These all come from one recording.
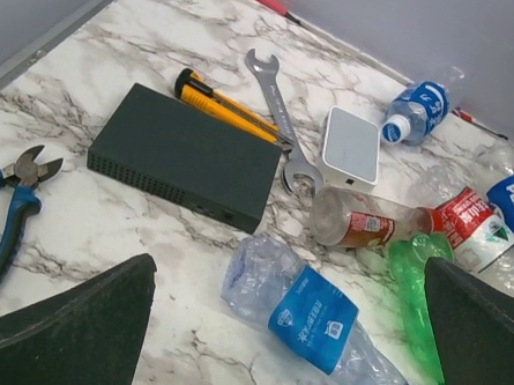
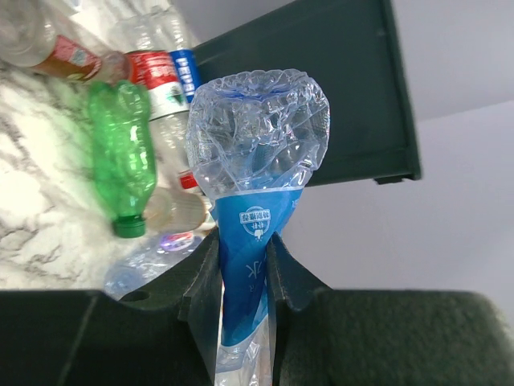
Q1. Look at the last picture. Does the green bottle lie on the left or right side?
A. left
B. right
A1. A

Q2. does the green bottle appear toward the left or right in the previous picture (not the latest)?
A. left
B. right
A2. B

